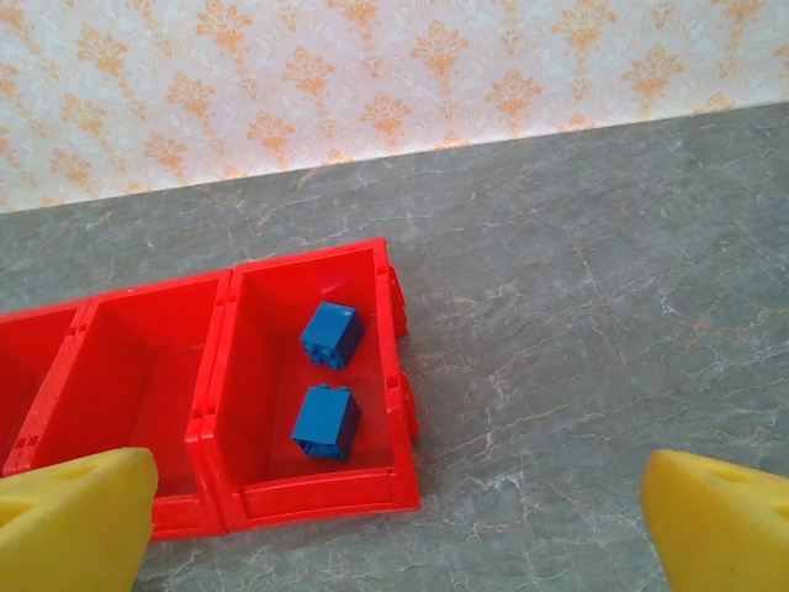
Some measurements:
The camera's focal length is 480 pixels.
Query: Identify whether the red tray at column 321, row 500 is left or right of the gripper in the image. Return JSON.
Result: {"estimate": "left"}
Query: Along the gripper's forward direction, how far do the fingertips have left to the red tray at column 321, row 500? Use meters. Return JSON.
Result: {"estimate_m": 0.134}
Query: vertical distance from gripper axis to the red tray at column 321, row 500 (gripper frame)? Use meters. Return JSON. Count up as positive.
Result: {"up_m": -0.163}
